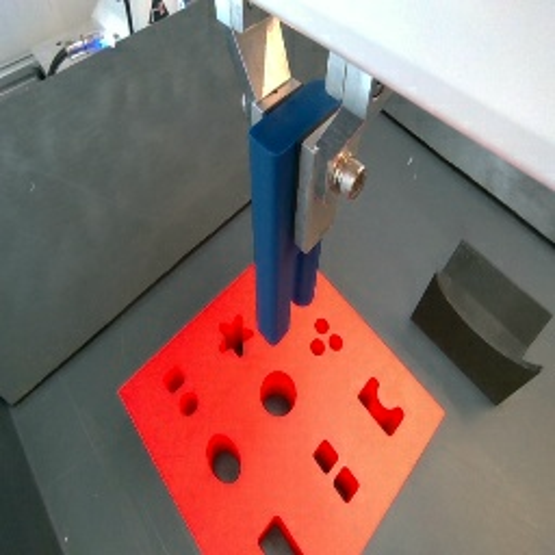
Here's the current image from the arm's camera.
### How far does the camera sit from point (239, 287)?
about 39.0cm

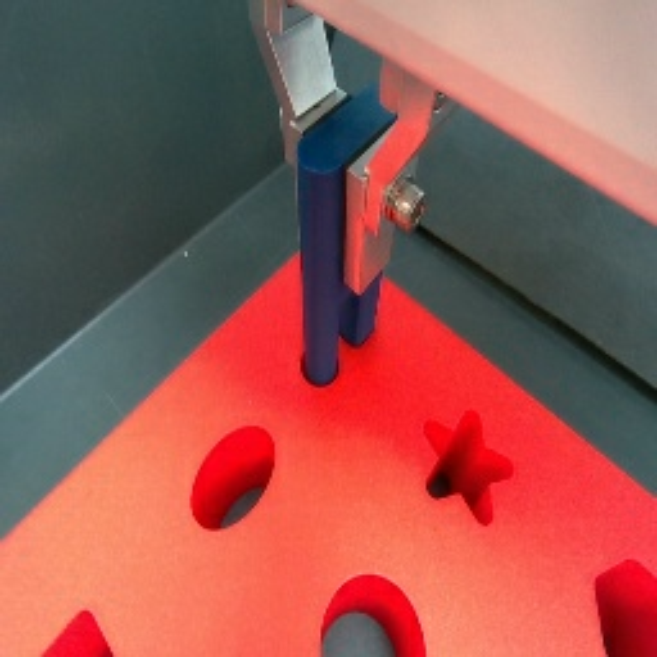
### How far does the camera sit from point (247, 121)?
about 30.4cm

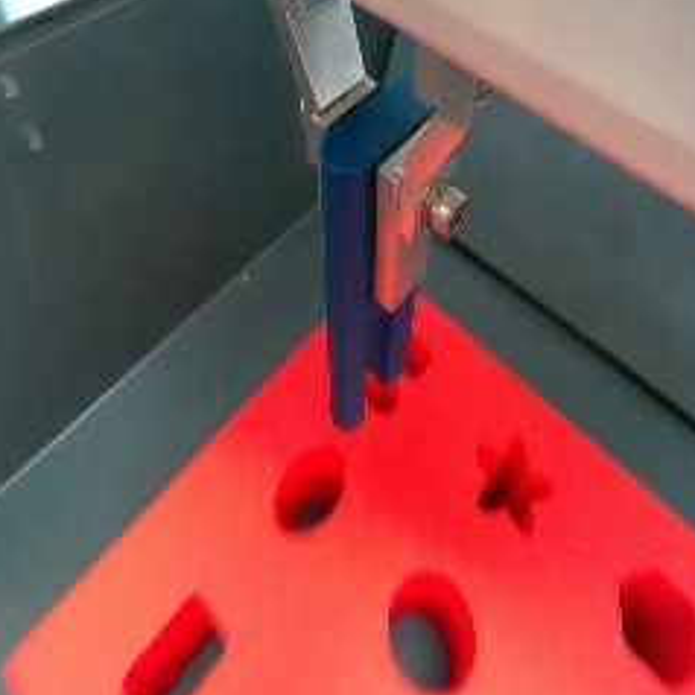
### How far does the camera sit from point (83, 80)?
about 23.4cm

